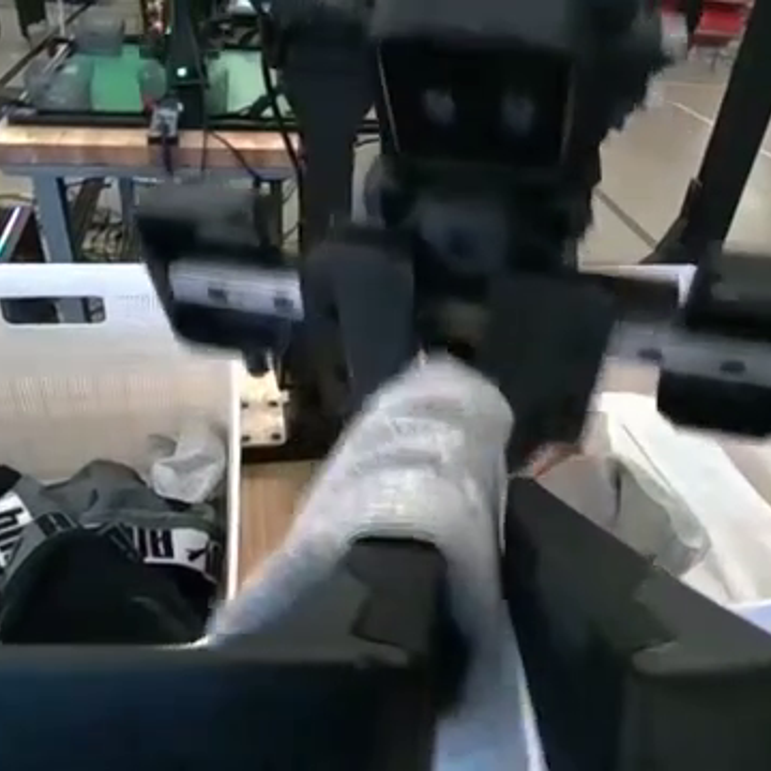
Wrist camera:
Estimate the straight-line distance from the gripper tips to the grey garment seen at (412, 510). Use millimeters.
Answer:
Approximately 25 mm.
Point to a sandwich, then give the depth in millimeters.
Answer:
Not in frame.
